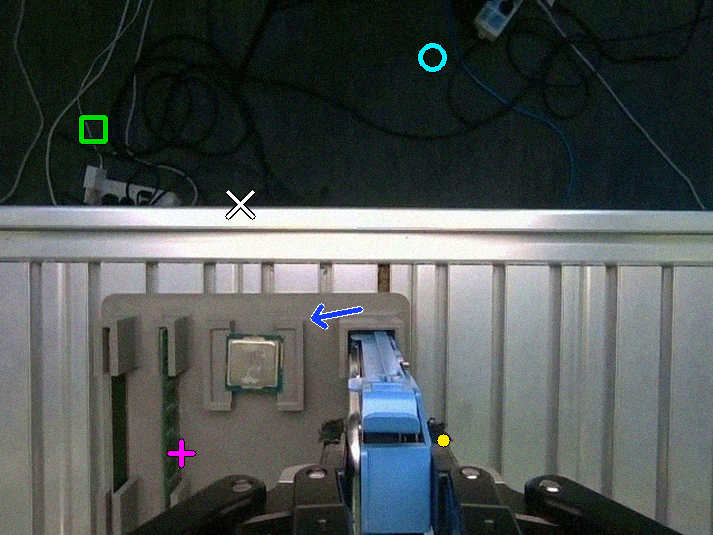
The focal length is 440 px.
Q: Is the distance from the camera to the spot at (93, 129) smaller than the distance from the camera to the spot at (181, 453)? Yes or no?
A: no
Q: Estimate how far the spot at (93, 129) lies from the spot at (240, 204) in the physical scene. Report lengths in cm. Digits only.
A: 42.3
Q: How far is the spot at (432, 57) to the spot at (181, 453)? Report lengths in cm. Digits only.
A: 107.1
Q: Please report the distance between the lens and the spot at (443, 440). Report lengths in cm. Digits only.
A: 14.0
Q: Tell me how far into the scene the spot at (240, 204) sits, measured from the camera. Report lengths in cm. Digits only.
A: 109.6
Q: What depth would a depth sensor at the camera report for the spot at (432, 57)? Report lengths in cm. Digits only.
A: 108.4
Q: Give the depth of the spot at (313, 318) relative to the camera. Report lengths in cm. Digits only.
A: 29.3
